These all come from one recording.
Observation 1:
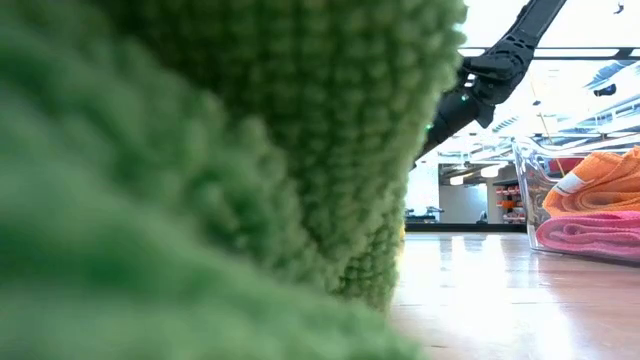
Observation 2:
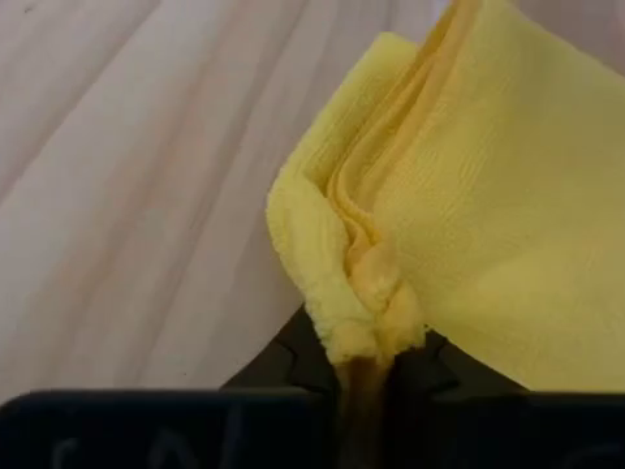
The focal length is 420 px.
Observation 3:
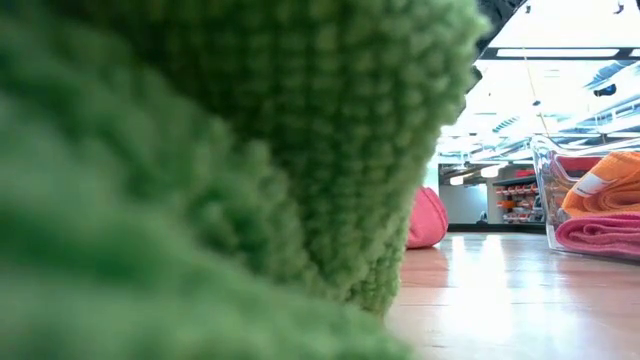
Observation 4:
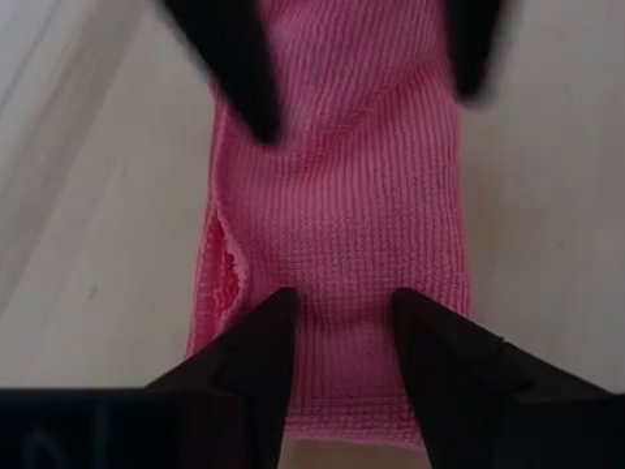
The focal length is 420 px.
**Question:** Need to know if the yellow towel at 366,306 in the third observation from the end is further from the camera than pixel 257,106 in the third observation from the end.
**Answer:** no

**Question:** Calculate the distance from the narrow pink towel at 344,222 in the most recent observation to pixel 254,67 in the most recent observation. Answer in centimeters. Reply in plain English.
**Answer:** Approximately 6.2 centimeters.

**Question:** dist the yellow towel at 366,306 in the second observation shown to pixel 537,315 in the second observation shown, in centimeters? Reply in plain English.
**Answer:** Approximately 4.8 centimeters.

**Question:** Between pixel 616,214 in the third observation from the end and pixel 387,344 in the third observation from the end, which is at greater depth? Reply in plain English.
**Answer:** I'd go with pixel 616,214 in the third observation from the end.

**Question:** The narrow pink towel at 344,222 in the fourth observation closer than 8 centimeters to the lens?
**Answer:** no

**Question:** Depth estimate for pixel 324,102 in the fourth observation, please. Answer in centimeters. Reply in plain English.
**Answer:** Pixel 324,102 in the fourth observation sits about 12.4 centimeters away.

